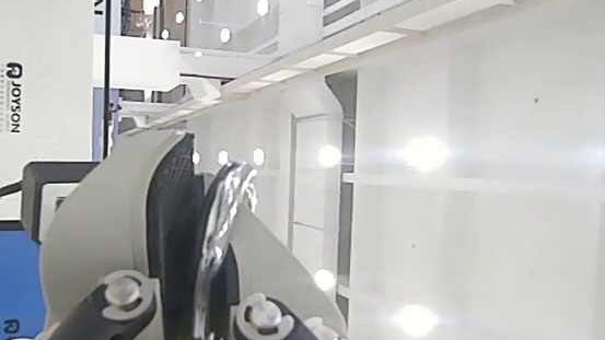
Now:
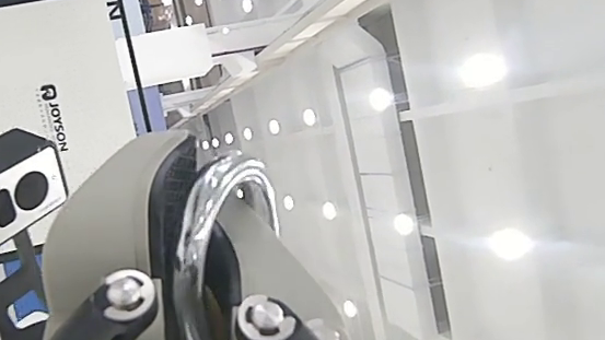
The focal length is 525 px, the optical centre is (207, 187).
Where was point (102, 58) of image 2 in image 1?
[76, 50]
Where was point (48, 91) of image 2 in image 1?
[14, 69]
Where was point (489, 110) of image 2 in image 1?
[425, 191]
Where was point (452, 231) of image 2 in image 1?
[366, 296]
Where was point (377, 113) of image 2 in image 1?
[323, 168]
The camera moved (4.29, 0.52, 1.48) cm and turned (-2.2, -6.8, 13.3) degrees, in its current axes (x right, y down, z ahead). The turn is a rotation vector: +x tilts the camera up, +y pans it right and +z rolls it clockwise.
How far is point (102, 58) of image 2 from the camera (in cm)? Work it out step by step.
Match in image 1: (76, 50)
Lens distortion: small
With the camera's turn undone = (76, 50) rotated by (2.2, 6.8, -13.3) degrees = (110, 59)
Shift in x = 110 - 102 = 8 px, too small to triangulate
Estimated depth ~ 312.6 cm
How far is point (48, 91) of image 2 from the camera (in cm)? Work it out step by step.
Match in image 1: (14, 69)
Lens distortion: small
With the camera's turn undone = (14, 69) rotated by (2.2, 6.8, -13.3) degrees = (57, 92)
Shift in x = 57 - 48 = 9 px, too small to triangulate
Estimated depth ~ 308.6 cm
